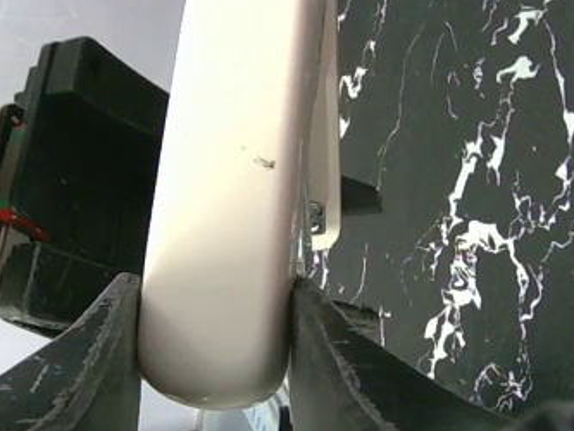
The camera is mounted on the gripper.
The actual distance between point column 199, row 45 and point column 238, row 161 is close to 2.8 cm.
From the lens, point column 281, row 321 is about 12.9 cm away.
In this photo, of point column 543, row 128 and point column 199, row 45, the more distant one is point column 543, row 128.
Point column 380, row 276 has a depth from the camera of 40.9 cm.
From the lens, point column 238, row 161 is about 13.2 cm away.
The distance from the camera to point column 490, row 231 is 32.2 cm.
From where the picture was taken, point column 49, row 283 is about 18.1 cm away.
